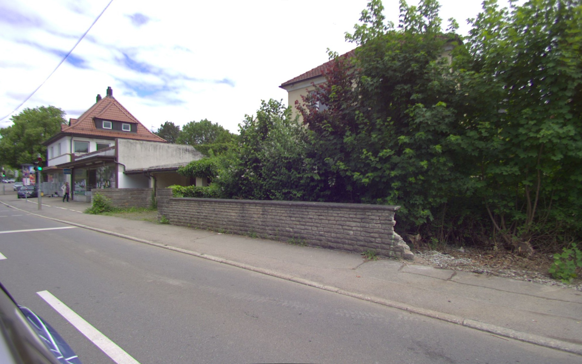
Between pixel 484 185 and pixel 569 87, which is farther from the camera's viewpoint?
pixel 484 185

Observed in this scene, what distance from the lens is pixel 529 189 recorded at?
22.8 ft

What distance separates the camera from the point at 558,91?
5501 millimetres

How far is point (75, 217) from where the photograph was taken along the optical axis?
47.2 feet

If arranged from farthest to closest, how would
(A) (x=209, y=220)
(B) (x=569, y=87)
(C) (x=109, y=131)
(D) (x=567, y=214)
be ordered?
1. (C) (x=109, y=131)
2. (A) (x=209, y=220)
3. (D) (x=567, y=214)
4. (B) (x=569, y=87)

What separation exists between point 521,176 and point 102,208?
17902mm

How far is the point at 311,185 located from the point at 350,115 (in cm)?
212

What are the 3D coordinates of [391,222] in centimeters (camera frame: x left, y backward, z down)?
(-202, -582, 77)

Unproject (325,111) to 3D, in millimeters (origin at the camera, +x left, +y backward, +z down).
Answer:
(-974, -7537, -1674)

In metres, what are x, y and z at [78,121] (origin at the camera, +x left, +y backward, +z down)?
(23.83, -34.71, -6.65)

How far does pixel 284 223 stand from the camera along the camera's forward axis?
7.45 meters

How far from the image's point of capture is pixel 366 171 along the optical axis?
7.41 meters

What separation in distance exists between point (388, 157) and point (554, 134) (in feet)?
9.91

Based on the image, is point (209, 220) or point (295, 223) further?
point (209, 220)

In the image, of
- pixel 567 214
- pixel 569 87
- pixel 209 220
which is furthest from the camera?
pixel 209 220

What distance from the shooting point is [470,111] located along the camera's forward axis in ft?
21.0

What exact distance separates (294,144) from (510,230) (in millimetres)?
5230

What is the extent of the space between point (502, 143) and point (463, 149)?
66 centimetres

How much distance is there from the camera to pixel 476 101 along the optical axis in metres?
6.35

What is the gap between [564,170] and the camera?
240 inches

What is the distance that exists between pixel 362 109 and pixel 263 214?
11.8 ft

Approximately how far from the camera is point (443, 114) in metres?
6.22

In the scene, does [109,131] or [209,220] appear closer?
[209,220]
